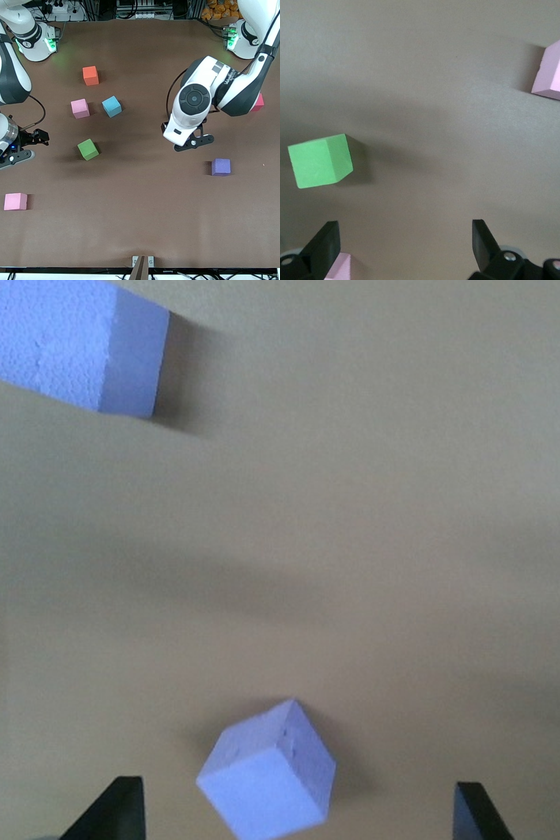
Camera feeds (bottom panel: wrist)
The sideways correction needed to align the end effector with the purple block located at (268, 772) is 2.9 cm to the left.
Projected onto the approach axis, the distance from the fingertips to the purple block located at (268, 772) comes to 14.8 cm.
